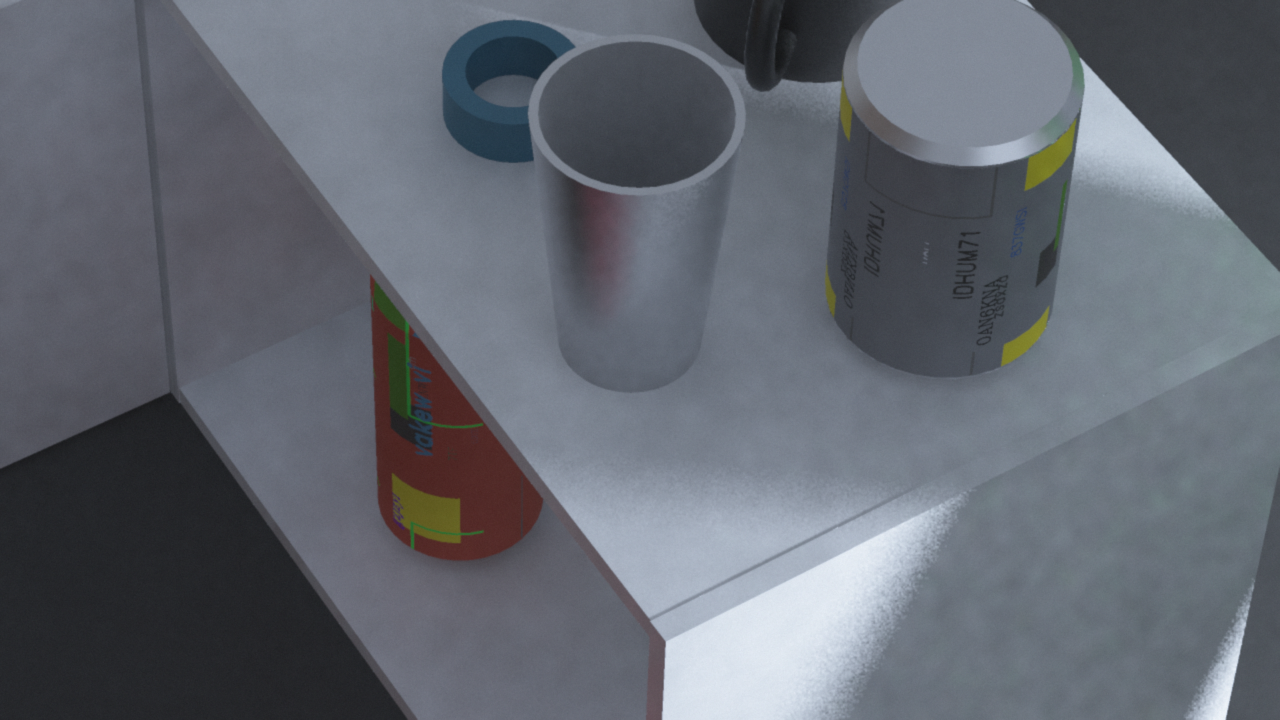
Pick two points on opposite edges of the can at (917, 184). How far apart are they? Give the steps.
Actual size ≈ 7.3 cm
Edge pixels: (834, 177), (1068, 197)
Size in pixels = sqrt((1068 - 834)^2 + (197 - 177)^2) = 235 px
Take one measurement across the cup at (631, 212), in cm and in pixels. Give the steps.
Actual size ≈ 5.8 cm
Edge pixels: (543, 224), (729, 200)
Size in pixels = sqrt((729 - 543)^2 + (224 - 200)^2) = 188 px
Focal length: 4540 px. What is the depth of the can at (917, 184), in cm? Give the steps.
Depth = focal length * actual size / size in pixels = 4540 * 7.3 / 235 = 141.0 cm
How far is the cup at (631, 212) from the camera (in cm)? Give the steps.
Depth = focal length * actual size / size in pixels = 4540 * 5.8 / 188 = 140.1 cm
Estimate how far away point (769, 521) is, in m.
1.414
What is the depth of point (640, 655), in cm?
166.8
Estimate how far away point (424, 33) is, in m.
1.542
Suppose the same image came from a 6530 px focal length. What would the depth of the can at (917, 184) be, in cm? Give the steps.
Depth = focal length * actual size / size in pixels = 6530 * 7.3 / 235 = 202.8 cm
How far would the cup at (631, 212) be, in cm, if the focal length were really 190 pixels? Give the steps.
Depth = focal length * actual size / size in pixels = 190 * 5.8 / 188 = 5.9 cm
